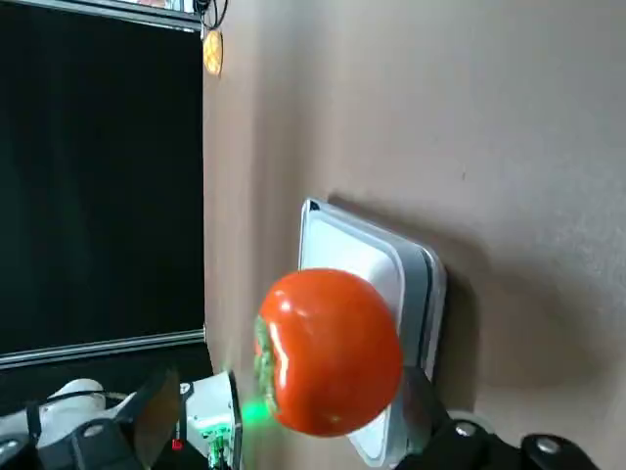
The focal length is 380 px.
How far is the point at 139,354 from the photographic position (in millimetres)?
1433

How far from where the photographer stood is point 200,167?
54.11 inches

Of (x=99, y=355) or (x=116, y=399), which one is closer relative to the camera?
(x=116, y=399)

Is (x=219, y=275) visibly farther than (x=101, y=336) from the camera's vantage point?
No

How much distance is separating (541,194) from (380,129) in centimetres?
14.0

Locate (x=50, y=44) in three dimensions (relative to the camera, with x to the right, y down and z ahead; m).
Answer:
(-0.787, -0.573, 1.122)

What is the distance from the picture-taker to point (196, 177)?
1.378 metres

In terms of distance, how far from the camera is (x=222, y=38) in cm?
90.5

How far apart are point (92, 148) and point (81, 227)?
27.0 centimetres

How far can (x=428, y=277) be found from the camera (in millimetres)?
197

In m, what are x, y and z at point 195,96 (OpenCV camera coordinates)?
(-0.412, -0.486, 1.306)

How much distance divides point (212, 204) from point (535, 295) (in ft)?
3.529

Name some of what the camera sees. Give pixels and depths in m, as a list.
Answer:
- scale [376,259]: 0.217 m
- tomato [329,350]: 0.162 m

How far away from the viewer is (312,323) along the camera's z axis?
0.167 metres

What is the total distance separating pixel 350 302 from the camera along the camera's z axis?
0.567 ft

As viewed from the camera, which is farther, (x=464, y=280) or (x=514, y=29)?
(x=464, y=280)

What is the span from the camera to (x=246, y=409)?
30.55 inches

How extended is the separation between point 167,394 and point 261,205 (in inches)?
19.47
